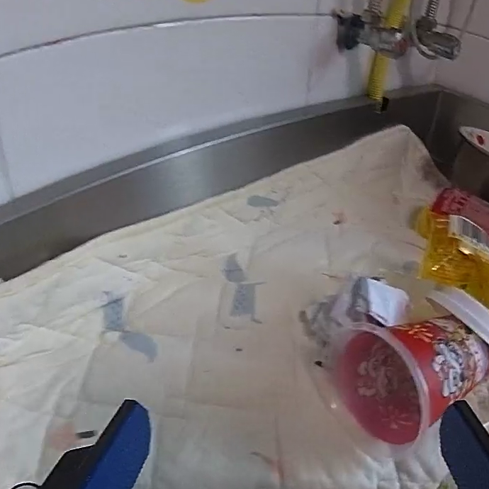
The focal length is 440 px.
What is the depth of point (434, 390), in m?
0.24
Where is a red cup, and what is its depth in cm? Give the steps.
Position in the image: (388, 390)
Opposite edges: (351, 412), (456, 319)
Apparent span = sqrt((456 - 351)^2 + (412 - 319)^2) = 140 px
Actual span ≈ 9.9 cm
Depth = focal length * actual span / apparent span = 440 * 9.9 / 140 = 31.1 cm
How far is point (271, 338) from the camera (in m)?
0.35
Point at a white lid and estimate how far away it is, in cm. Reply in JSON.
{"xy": [474, 313], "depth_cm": 29.5}
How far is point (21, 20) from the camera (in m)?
0.20
